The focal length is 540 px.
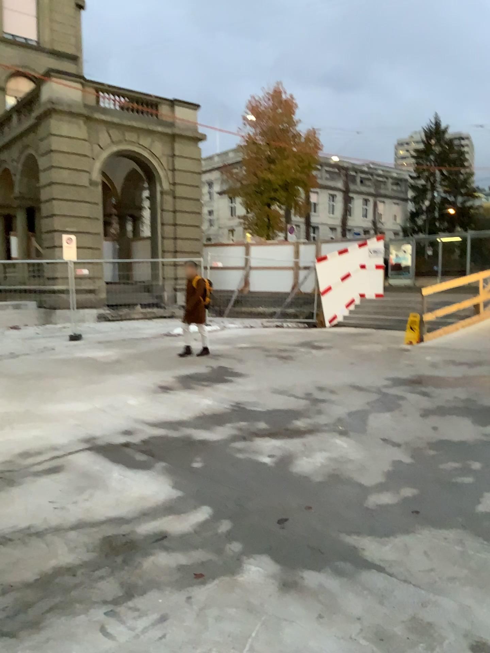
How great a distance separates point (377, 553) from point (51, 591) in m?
1.65

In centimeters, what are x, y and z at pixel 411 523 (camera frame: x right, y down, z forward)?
(98, 120, 319)

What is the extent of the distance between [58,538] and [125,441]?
1.81 m

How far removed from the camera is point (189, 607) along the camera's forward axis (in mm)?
2467

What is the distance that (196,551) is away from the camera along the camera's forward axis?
2943 mm

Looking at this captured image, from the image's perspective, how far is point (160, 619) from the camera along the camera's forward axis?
2.39 m

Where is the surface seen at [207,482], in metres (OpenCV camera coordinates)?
(-0.27, 1.18, 3.93)

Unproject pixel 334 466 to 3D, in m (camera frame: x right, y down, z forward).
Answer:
(0.69, 1.13, 4.17)

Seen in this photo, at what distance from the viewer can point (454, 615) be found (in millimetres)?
2346

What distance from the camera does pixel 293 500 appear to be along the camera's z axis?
357cm

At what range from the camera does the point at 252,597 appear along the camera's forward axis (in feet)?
8.30

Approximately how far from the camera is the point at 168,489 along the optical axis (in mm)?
3807

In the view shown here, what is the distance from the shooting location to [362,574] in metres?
2.67

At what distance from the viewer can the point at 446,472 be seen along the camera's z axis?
399cm
